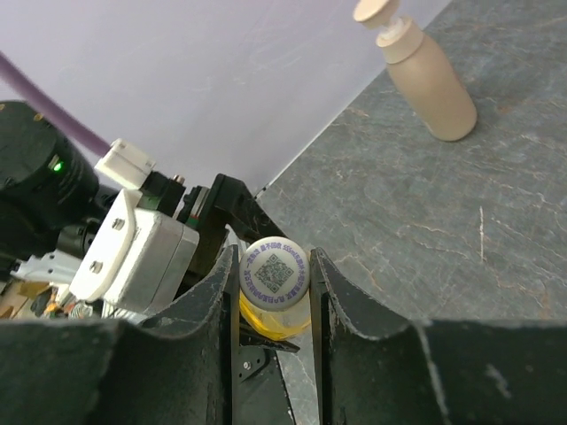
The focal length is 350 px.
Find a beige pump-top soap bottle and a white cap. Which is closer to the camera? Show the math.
Beige pump-top soap bottle: pixel (420, 70), depth ≈ 38.1 cm
White cap: pixel (275, 265), depth ≈ 13.6 cm
Compare the depths: 13.6 < 38.1
Closer: white cap
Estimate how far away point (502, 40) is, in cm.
47.3
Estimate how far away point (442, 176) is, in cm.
44.2
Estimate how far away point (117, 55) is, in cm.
57.7
